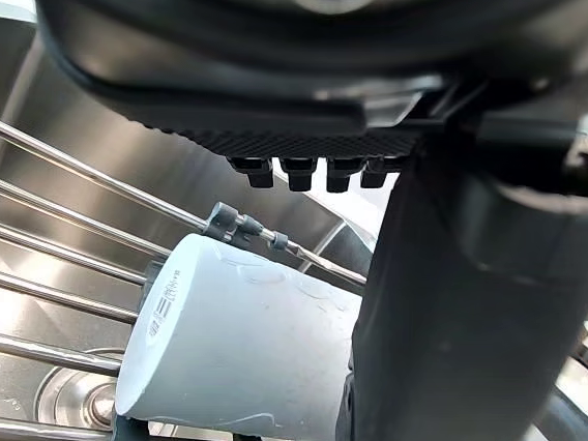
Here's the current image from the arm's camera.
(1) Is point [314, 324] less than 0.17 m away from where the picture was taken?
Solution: Yes
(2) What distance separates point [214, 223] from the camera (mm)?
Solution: 203 mm, roughly.
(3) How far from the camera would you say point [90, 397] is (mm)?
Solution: 244 mm or so.
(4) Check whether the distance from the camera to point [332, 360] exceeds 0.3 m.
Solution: No
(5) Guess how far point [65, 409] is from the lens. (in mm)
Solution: About 229 mm.
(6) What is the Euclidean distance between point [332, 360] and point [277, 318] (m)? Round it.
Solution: Around 0.03 m.
